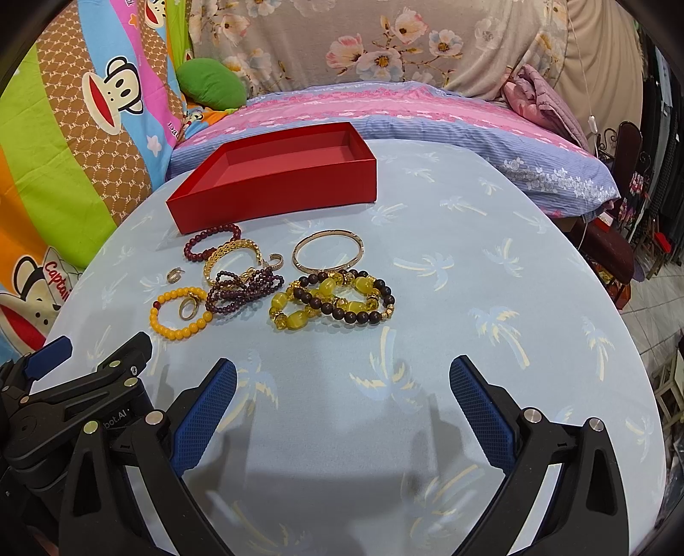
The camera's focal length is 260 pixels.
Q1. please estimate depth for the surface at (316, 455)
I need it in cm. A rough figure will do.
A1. about 12 cm

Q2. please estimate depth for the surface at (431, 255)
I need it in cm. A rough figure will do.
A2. about 22 cm

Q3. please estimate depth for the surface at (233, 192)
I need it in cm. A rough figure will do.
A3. about 25 cm

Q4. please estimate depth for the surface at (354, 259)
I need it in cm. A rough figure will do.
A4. about 22 cm

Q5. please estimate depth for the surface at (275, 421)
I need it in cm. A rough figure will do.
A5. about 13 cm

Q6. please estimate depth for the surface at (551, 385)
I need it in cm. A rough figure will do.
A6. about 13 cm

